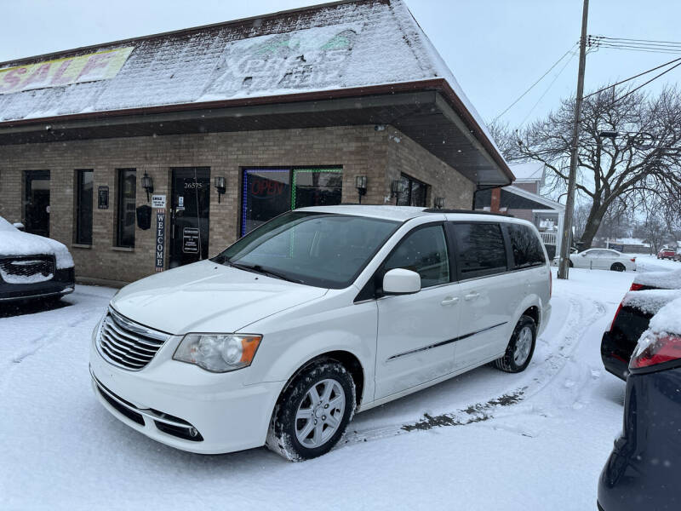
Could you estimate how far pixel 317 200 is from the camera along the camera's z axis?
27.4ft

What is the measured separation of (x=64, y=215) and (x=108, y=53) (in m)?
3.99

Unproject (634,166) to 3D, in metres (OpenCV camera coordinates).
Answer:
(18.46, -5.58, 28.08)

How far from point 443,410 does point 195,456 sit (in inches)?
80.2

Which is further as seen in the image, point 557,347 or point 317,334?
point 557,347

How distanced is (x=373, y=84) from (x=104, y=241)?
715cm

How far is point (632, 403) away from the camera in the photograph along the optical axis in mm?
1748

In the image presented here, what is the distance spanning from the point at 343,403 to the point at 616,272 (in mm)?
22891

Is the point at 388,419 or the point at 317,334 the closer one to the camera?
the point at 317,334

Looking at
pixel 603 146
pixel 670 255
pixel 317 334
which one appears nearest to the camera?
pixel 317 334

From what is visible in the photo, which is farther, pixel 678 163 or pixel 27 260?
pixel 678 163

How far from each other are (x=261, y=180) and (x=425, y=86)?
156 inches

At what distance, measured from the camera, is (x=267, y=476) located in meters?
2.69

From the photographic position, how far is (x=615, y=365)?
13.1 ft

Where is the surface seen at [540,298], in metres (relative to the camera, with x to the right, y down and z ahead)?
(2.31, 0.49, 5.15)

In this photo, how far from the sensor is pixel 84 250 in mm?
10312

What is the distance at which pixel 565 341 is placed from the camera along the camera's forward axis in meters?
6.45

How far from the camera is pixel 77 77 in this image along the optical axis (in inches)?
412

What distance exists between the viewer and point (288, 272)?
3328mm

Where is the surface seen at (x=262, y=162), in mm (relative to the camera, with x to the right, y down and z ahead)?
(-1488, -1781, 8547)

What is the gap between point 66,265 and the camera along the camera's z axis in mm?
6793

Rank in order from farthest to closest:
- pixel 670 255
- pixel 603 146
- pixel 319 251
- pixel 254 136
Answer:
1. pixel 670 255
2. pixel 603 146
3. pixel 254 136
4. pixel 319 251

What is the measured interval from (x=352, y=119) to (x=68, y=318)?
521cm
